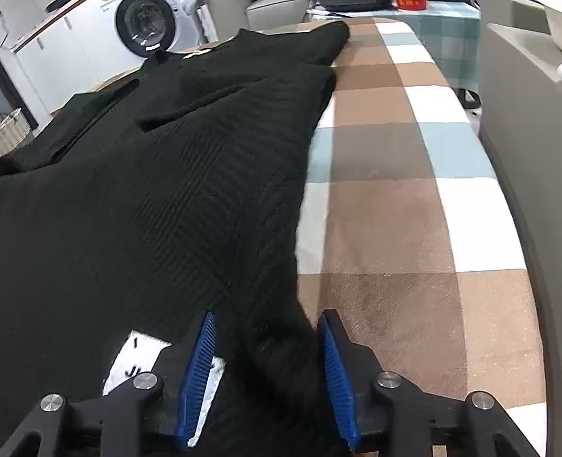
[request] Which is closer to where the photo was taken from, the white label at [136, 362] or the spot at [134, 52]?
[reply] The white label at [136, 362]
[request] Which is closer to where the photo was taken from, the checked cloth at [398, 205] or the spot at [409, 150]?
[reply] The checked cloth at [398, 205]
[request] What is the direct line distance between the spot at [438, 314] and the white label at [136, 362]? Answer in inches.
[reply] 6.1 inches
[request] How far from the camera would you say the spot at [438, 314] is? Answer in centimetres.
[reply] 13.9 centimetres
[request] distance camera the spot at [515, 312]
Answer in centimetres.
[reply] 12.6 centimetres
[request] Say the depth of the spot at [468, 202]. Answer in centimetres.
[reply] 17.6 centimetres
